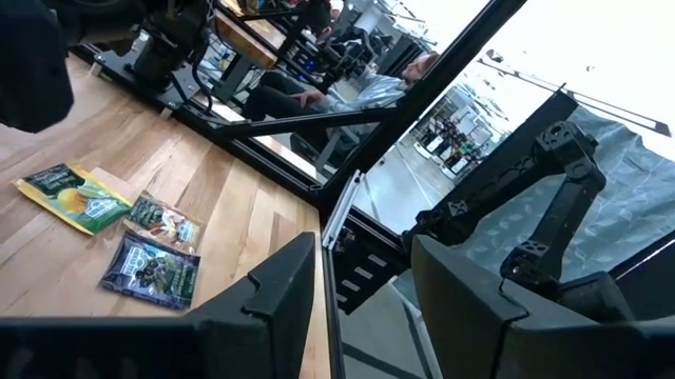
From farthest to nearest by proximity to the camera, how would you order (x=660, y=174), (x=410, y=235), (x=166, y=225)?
1. (x=660, y=174)
2. (x=410, y=235)
3. (x=166, y=225)

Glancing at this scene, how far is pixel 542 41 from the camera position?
349.8 cm

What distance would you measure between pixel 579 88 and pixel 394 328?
9.071 feet

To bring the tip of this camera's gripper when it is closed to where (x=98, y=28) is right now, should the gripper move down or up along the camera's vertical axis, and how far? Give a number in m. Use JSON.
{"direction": "up", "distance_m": 0.135}

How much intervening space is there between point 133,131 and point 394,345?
196.7 centimetres

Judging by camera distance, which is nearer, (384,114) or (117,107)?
(117,107)

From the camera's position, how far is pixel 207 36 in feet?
1.641

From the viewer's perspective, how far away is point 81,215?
0.306 m

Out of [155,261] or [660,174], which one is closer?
[155,261]

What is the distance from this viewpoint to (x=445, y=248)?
3.66 inches

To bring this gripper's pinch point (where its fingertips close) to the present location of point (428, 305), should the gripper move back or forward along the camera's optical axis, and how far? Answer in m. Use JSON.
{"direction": "back", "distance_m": 0.018}

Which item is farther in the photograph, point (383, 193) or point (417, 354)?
point (383, 193)

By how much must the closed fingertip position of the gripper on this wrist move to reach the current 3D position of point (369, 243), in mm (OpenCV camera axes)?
(50, 85, 587)

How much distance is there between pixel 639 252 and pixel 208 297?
6.253 feet

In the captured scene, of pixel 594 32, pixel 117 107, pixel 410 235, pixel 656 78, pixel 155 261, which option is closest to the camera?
pixel 155 261

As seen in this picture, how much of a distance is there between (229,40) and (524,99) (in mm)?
3443

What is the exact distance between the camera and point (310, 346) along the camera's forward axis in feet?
1.253

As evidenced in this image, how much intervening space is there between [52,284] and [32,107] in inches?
6.20

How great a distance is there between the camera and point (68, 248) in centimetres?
28.0

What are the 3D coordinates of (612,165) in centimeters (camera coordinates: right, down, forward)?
(144.2, -14.2, 178.9)

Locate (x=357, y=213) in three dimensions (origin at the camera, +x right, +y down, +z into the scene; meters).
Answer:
(0.036, 0.043, 0.715)

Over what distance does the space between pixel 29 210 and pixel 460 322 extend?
1.158 ft

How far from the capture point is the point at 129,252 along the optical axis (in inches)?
12.22

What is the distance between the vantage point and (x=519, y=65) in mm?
3771

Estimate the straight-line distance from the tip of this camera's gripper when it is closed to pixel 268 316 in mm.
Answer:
56

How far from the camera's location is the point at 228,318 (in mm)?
56

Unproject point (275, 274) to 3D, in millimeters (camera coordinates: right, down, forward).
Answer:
(-14, 18, 75)
